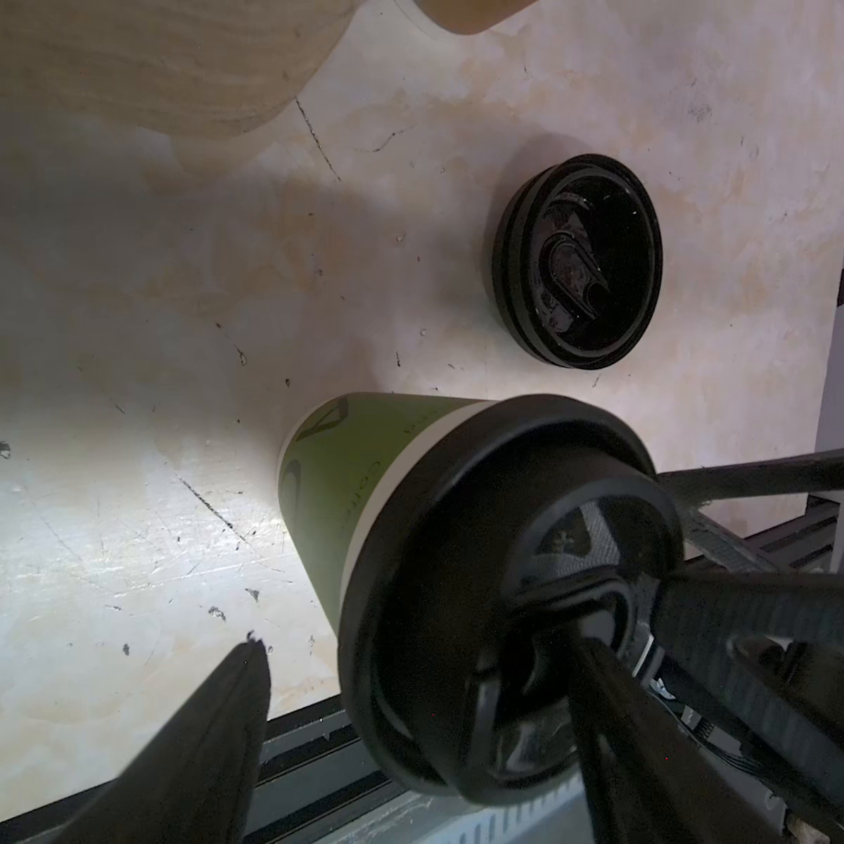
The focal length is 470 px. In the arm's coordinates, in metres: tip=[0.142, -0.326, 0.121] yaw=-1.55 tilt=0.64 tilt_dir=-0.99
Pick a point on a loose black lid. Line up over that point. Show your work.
Loose black lid: at (578, 262)
Going straight down, the gripper lands at: (410, 672)
Error right in the picture ~ 0.155 m
Error up in the picture ~ 0.095 m
Picture right, in the arm's axes = (cos(yaw), sin(yaw)) = (cos(-1.55), sin(-1.55)) = (0.021, -1.000)
Picture up, in the arm's axes = (-sin(yaw), cos(yaw)) = (1.000, 0.021)
Move = error right * picture right + error up * picture up = 0.155 * (0.021, -1.000) + 0.095 * (1.000, 0.021) = (0.098, -0.153) m
Goal = tip + move = (0.142, -0.326) + (0.098, -0.153) = (0.240, -0.479) m
Length of the move = sqrt(0.098**2 + (-0.153)**2) = 0.182 m
Lined up already (within 0.02 m)? 0.182 >= 0.02, so no
